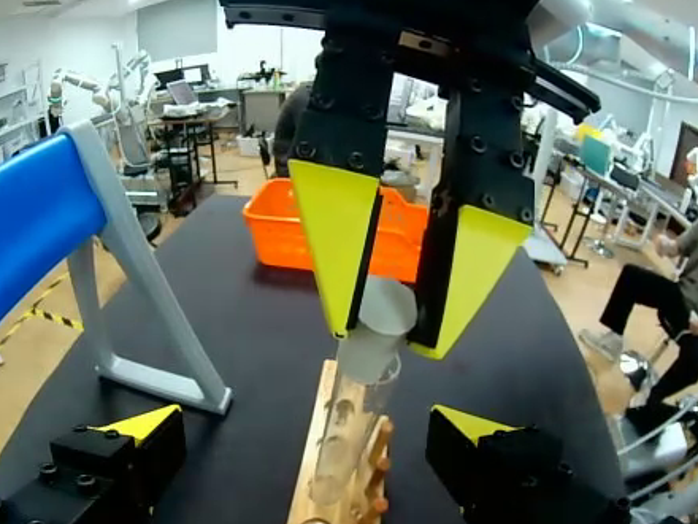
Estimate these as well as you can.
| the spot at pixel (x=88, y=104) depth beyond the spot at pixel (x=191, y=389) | 321.1 centimetres |
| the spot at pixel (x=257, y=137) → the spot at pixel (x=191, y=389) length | 359.0 centimetres |
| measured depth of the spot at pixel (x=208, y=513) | 20.0 centimetres |
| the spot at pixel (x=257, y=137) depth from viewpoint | 343.9 centimetres |
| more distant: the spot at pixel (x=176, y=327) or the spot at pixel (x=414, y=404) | the spot at pixel (x=414, y=404) |
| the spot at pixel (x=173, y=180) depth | 215.7 centimetres |
